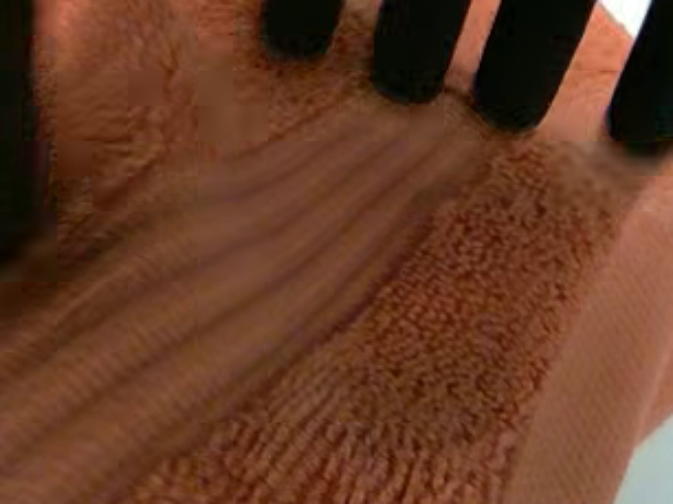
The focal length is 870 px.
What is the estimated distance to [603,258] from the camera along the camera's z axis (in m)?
0.158

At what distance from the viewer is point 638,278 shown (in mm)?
159

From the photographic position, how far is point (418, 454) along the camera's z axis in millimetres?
125

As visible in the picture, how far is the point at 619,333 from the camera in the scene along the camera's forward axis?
15.0cm

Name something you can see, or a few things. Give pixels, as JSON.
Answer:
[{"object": "flat towel", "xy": [298, 489]}]

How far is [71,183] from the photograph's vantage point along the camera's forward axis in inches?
5.68

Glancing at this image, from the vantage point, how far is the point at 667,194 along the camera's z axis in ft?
0.575

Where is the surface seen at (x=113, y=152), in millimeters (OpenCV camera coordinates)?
(-40, -18, 155)

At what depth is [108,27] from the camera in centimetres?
17.0

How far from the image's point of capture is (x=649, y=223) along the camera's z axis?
0.551ft
